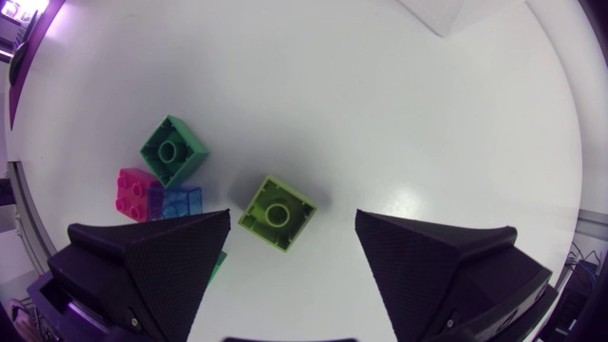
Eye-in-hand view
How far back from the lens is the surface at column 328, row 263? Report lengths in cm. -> 13.5 cm
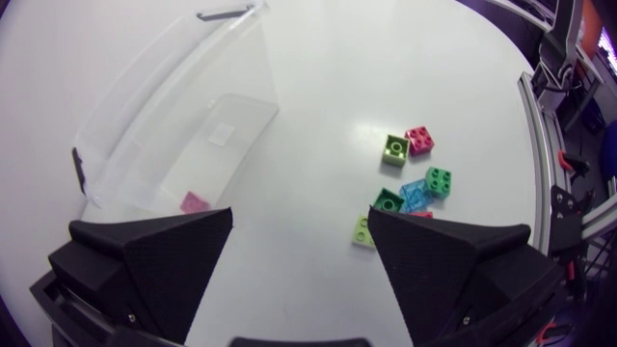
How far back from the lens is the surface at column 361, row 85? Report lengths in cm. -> 34.6 cm
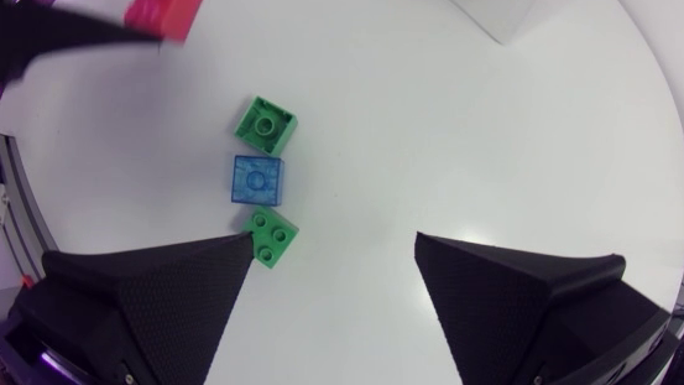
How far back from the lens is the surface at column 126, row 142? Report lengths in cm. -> 19.4 cm
